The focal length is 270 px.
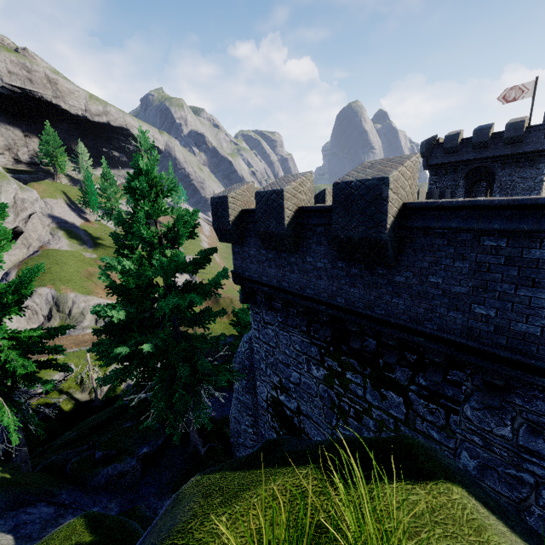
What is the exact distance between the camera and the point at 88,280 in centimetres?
4291

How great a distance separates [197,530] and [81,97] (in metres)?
90.9

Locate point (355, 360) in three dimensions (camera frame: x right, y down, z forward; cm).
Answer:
(238, 253, 781)

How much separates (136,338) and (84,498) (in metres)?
5.80

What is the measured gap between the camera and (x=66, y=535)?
543cm

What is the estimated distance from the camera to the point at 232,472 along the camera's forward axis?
140 inches

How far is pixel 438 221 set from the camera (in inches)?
197

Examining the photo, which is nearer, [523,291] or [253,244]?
[523,291]

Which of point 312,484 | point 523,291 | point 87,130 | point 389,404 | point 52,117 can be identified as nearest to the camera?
point 312,484

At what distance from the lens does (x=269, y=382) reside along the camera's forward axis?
38.3 feet

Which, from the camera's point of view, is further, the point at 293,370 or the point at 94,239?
the point at 94,239

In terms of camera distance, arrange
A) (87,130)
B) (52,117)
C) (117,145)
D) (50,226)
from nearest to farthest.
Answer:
(50,226) < (52,117) < (87,130) < (117,145)

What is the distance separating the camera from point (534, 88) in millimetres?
25062

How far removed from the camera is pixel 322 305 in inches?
313

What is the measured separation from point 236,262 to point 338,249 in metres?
5.47

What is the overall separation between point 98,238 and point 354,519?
65.3 m

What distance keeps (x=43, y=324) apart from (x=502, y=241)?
46812 mm

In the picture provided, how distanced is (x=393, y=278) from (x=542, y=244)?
7.86 feet

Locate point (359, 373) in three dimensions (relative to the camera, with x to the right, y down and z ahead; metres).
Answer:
(2.49, 2.88, 7.78)

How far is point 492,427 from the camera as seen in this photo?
5426mm

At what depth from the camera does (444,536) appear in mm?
2311

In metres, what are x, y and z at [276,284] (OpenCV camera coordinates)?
(0.13, 0.41, 9.15)

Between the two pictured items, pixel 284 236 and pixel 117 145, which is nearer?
pixel 284 236
